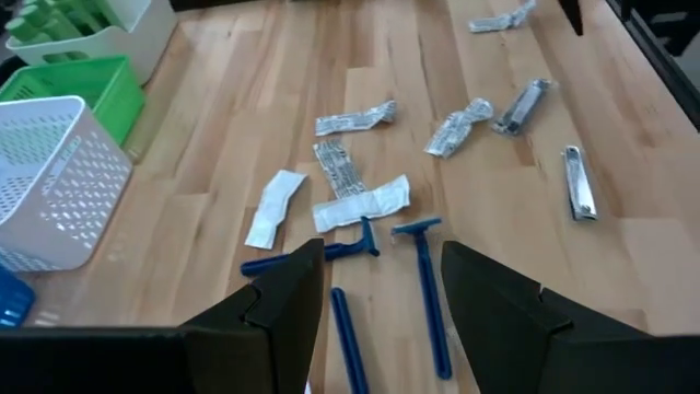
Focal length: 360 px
Keeping the blue razor near [336, 251] where it is, which way must the blue basket near [18, 296] be moved to reach it, right or left?
Answer: right
I need the gripper to get away from the blue basket near [18, 296]. In the image, should it go down or up?
Answer: up
